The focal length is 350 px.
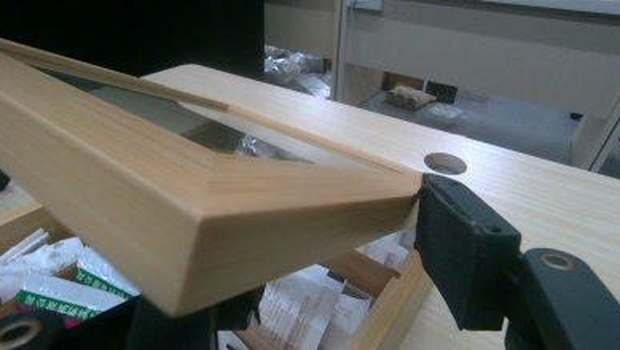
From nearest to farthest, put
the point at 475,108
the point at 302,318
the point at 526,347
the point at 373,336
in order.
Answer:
the point at 526,347, the point at 373,336, the point at 302,318, the point at 475,108

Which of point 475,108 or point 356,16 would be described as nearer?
point 356,16

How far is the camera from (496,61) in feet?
4.481

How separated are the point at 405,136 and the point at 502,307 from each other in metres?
0.417

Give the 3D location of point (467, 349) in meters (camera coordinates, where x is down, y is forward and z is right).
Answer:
(0.115, 0.226, 0.104)

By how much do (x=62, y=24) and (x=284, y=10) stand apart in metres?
1.068

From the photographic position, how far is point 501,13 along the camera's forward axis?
1.271 m

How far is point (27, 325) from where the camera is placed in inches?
2.07

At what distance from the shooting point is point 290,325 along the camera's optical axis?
0.178m

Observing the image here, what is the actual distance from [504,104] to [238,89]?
6.475ft

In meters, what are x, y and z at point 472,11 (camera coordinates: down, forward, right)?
(-0.628, 1.317, 0.625)

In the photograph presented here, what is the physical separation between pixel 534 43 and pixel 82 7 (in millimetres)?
1479

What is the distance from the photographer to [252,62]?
58.10 inches

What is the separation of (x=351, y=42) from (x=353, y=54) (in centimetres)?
5.9

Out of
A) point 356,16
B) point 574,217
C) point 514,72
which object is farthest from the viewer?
point 356,16

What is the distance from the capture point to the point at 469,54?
140.4 cm

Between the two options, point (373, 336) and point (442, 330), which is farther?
point (442, 330)

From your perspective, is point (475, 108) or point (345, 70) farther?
point (475, 108)

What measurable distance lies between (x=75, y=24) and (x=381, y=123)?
0.896 meters

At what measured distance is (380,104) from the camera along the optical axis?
201.0 cm

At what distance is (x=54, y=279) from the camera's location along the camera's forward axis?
0.167m

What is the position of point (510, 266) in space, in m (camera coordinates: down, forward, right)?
(0.018, 0.069, 0.041)

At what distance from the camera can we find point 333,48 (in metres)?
1.676
